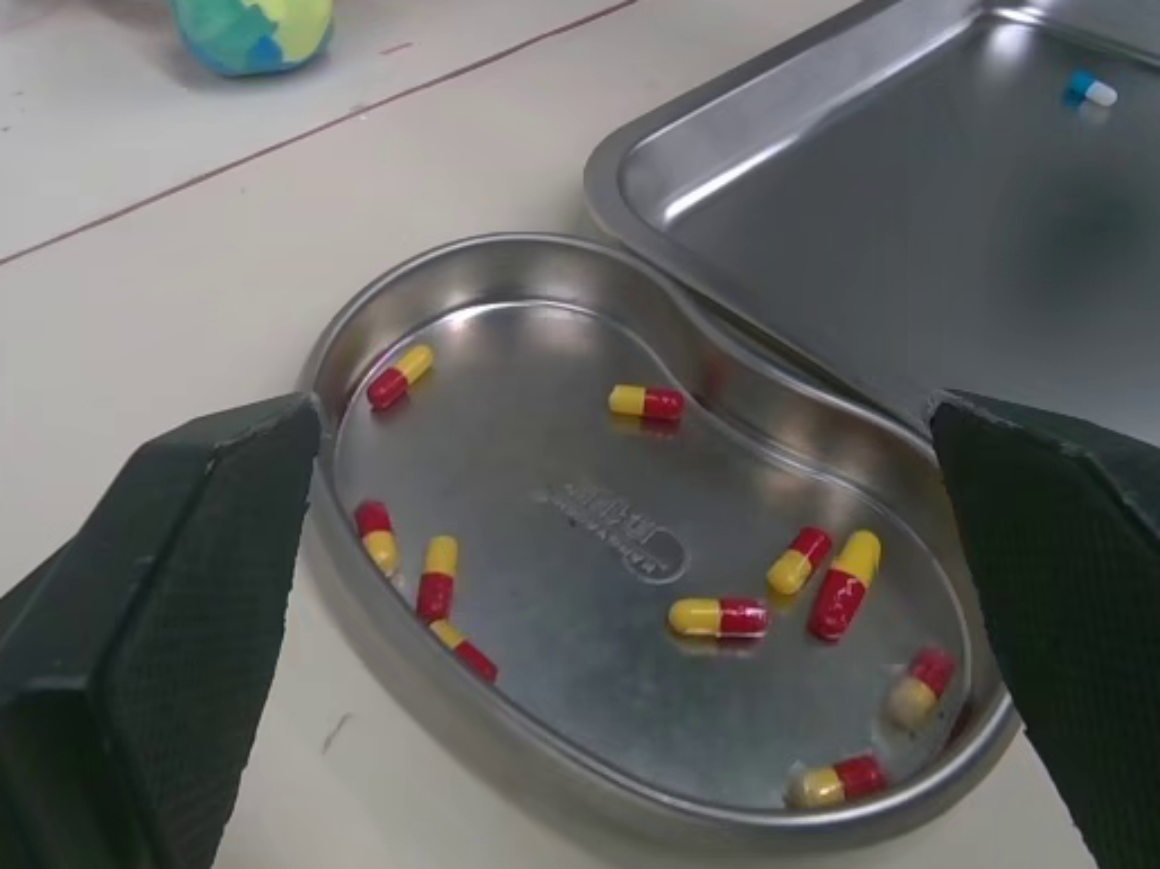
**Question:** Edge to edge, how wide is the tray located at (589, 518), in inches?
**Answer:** approximately 4.4 inches

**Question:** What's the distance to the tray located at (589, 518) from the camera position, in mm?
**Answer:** approximately 215 millimetres

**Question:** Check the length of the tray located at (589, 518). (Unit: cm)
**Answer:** approximately 16.6 centimetres

